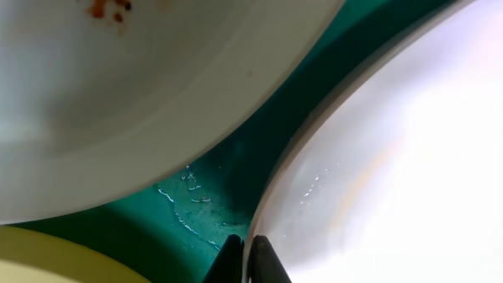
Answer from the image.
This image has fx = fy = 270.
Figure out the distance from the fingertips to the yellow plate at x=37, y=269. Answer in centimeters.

The yellow plate at x=37, y=269 is 6.4 cm away.

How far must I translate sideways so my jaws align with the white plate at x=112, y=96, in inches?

Should be 1.3 in left.

